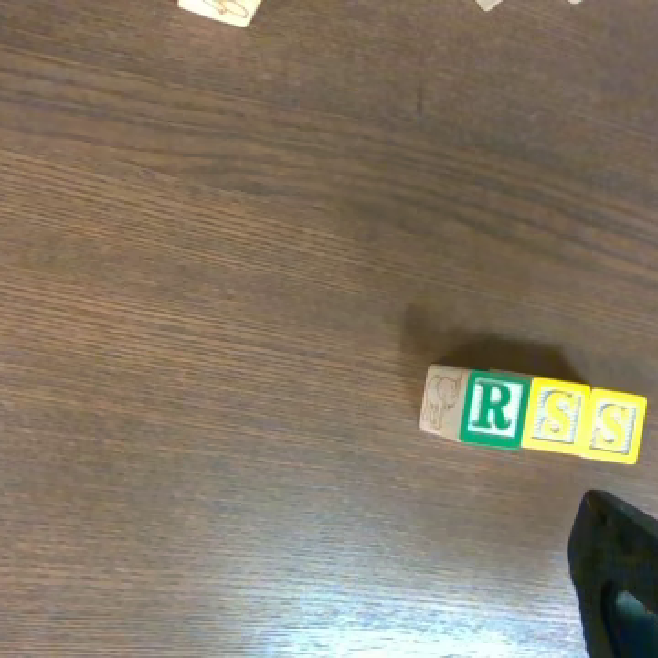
Determine if the wooden block at pixel (446,382) is positioned left of the end effector. (Y/N)
N
How far ahead of the fingertips, in the direction they point, is the wooden block at pixel (446,382) (m)? Tell me briefly.
0.145m forward.
